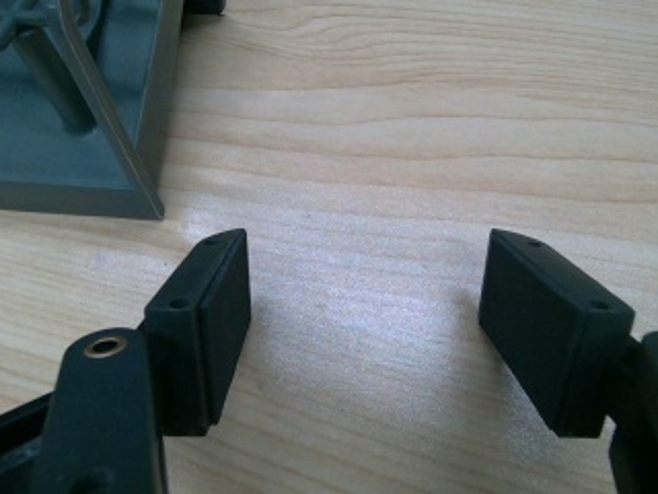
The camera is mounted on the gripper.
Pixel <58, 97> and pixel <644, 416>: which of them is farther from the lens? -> pixel <58, 97>
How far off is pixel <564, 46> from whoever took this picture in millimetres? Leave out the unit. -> 154
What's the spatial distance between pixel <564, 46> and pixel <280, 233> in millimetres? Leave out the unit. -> 121
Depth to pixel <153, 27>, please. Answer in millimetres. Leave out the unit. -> 113
